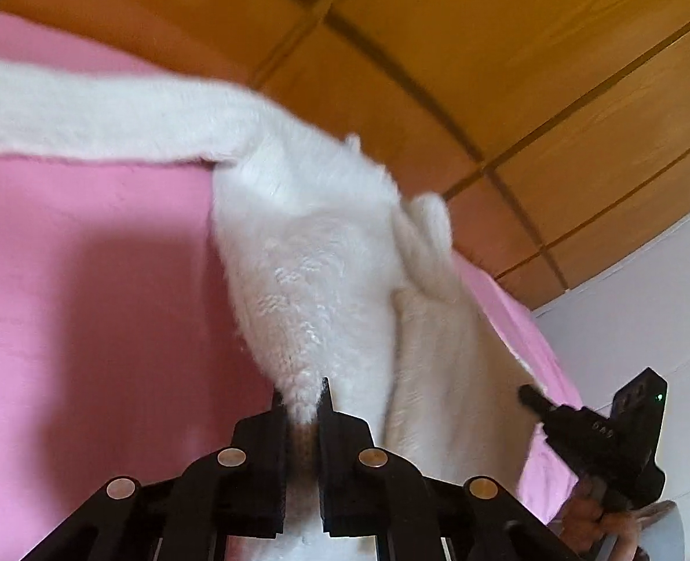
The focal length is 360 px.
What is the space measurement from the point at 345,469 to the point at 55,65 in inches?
14.12

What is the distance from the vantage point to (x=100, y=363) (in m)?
0.14

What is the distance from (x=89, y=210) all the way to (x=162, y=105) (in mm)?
100

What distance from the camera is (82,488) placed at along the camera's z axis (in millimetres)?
101

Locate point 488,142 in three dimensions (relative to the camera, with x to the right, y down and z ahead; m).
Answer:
(0.233, -0.219, 0.505)

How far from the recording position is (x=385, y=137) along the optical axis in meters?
0.49

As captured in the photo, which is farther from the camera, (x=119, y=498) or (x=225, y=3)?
(x=225, y=3)

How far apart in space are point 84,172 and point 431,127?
1.471 feet

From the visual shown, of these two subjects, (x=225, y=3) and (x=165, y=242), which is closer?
(x=165, y=242)

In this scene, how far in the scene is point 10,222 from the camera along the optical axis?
125 millimetres

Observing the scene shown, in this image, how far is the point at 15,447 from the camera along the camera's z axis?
0.09m

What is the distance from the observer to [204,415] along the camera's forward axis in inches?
6.52

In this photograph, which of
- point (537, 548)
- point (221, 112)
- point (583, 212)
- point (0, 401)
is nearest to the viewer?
point (537, 548)

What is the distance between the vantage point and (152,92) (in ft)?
0.69

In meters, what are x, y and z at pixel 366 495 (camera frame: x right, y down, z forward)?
(0.006, 0.046, 0.067)

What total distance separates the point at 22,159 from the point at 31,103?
0.144 feet

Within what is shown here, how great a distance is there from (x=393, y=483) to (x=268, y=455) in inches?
1.17

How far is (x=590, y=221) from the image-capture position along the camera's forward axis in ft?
2.20

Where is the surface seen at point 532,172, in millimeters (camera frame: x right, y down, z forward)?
(342, -195, 558)

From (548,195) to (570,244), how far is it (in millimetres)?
215

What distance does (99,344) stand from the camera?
0.14 metres

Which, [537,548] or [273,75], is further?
[273,75]

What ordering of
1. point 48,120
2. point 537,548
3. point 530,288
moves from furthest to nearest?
point 530,288 > point 48,120 > point 537,548
